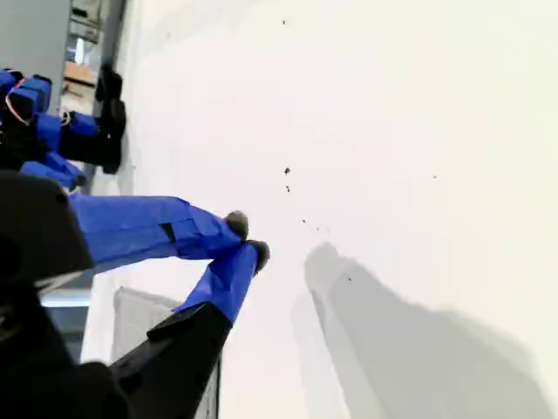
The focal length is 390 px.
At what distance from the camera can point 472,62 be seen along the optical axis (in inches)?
4.34

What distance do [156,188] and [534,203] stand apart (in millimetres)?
348

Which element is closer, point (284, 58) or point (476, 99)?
point (476, 99)

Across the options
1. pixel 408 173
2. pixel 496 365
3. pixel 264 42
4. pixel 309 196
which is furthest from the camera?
pixel 264 42

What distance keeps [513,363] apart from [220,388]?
162 millimetres

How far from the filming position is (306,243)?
0.166 m

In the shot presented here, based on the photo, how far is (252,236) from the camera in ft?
0.681

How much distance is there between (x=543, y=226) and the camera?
9.0 centimetres

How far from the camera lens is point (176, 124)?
0.357 metres

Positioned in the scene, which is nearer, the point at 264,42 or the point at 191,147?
the point at 264,42

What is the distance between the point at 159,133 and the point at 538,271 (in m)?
0.381

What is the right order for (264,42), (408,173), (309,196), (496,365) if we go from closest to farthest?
(496,365)
(408,173)
(309,196)
(264,42)

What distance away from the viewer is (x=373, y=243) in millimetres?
133

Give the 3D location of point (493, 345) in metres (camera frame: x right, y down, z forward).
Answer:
(0.051, 0.033, 0.096)

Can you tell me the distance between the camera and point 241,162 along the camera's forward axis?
0.231m

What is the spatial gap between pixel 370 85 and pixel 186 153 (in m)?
0.212

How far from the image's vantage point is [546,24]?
0.094 meters

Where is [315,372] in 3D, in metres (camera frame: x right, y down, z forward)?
(0.013, 0.062, 0.150)

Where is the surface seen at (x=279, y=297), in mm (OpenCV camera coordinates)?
(-1, 40, 178)

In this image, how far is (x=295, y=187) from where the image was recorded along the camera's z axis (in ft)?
0.588

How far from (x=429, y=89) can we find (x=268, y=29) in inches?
5.09

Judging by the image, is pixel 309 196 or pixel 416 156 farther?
pixel 309 196

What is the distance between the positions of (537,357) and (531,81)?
64 mm
